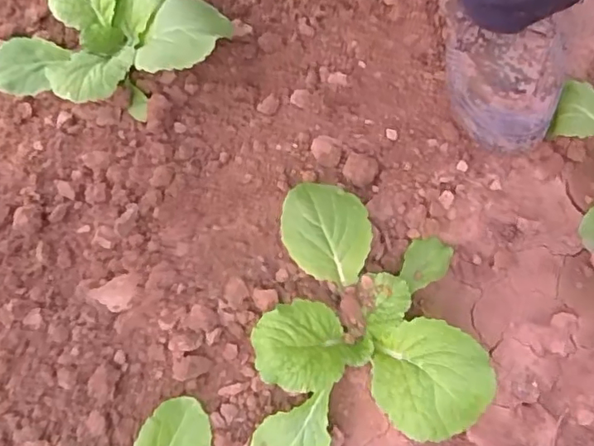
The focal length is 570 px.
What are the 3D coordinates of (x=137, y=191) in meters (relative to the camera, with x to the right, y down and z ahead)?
(-0.143, -0.028, 0.551)

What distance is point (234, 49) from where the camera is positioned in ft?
1.921

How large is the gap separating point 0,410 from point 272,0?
1.497 ft

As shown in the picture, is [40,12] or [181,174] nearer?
[181,174]

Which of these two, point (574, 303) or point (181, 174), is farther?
point (181, 174)

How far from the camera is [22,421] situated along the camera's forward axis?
0.500m

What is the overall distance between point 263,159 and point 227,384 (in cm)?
20.1

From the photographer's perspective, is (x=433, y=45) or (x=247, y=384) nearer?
(x=247, y=384)

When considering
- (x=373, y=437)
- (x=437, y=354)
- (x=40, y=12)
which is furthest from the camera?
(x=40, y=12)

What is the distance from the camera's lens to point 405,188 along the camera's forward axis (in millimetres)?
508

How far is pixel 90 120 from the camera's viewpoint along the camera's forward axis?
57.4 centimetres

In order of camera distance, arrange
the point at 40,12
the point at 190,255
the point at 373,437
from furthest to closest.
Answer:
the point at 40,12 > the point at 190,255 > the point at 373,437

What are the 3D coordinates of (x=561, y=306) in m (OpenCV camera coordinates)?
(0.229, 0.072, 0.465)

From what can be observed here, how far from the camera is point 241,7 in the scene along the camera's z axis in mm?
614

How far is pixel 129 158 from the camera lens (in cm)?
55.9

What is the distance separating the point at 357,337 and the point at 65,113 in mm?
354

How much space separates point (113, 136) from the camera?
0.576m

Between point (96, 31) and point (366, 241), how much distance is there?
1.153 feet

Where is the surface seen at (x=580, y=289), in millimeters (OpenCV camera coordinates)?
(250, 59, 472)

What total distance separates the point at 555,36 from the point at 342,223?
262 mm

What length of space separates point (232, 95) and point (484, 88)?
0.243 metres

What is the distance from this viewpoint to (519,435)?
1.435 ft

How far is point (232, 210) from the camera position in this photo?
54.2 centimetres
